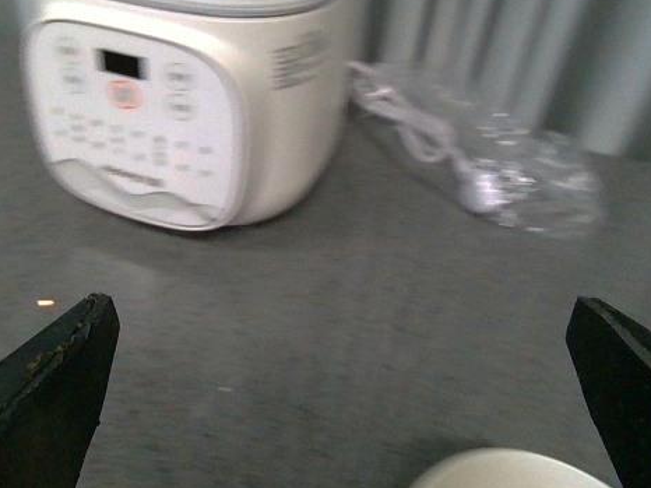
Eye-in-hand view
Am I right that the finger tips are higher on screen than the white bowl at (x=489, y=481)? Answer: Yes.
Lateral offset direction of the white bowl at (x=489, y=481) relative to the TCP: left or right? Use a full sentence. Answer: To center on the white bowl at (x=489, y=481), the arm must translate right.
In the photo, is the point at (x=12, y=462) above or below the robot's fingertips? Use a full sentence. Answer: In the photo, the point at (x=12, y=462) is below the robot's fingertips.
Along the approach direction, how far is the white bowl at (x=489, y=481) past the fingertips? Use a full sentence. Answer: To be level with the white bowl at (x=489, y=481), the gripper must still advance 2.5 inches.
